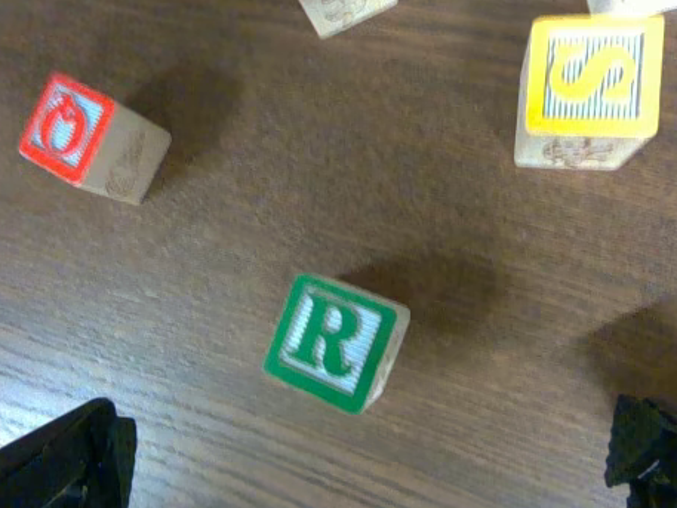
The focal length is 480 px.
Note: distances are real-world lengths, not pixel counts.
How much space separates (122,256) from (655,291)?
18.1cm

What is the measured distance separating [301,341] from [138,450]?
0.089m

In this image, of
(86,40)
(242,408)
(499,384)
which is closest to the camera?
(499,384)

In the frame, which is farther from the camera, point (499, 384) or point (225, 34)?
point (225, 34)

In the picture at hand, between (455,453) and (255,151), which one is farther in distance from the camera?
(255,151)

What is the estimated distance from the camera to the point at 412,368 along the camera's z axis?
0.152 metres

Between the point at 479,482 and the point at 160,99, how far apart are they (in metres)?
0.175

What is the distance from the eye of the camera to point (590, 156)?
13.3 cm

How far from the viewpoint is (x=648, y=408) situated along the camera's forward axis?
0.082 m

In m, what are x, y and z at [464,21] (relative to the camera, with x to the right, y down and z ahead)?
(0.042, -0.078, 0.159)

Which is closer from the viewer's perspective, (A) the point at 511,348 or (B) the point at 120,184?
(A) the point at 511,348

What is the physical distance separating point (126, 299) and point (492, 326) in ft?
0.432

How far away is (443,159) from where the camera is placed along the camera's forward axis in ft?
0.513

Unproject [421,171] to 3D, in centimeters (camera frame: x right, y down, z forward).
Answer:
(2.7, -2.7, 15.8)

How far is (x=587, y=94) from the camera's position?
4.62 inches

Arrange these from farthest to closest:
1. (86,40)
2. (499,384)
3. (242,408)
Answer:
1. (86,40)
2. (242,408)
3. (499,384)

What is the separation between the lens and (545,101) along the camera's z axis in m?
0.120

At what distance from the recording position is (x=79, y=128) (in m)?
0.157

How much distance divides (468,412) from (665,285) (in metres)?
0.068

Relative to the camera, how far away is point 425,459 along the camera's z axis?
14.8cm

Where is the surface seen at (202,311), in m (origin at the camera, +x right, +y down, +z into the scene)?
(-0.049, 0.021, 0.173)

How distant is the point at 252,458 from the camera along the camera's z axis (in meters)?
0.163

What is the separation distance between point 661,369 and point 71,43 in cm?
24.6
